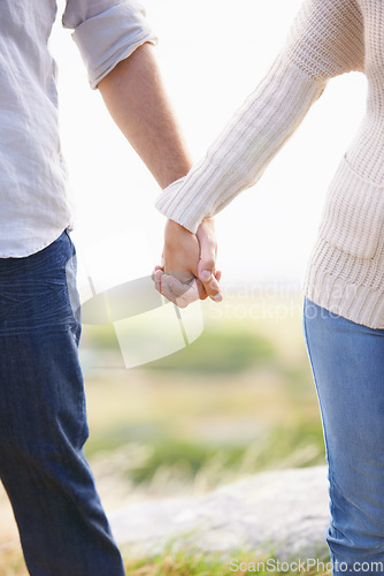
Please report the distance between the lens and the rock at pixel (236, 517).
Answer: 349.7 cm
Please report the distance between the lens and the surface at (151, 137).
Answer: 247.1 cm
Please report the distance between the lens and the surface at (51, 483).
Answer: 224.6 cm
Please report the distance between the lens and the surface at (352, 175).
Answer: 217.3 cm
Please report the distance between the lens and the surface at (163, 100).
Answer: 249.1 cm
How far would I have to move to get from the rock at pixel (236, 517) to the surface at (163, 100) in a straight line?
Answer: 163.0 cm
